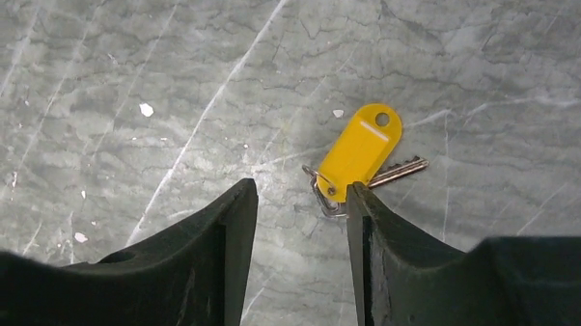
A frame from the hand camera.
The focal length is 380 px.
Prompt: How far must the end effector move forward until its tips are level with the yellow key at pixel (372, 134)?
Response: approx. 2.4 centimeters

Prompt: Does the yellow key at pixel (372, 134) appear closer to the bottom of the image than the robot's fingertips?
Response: no

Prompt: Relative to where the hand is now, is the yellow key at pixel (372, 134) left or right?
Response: right

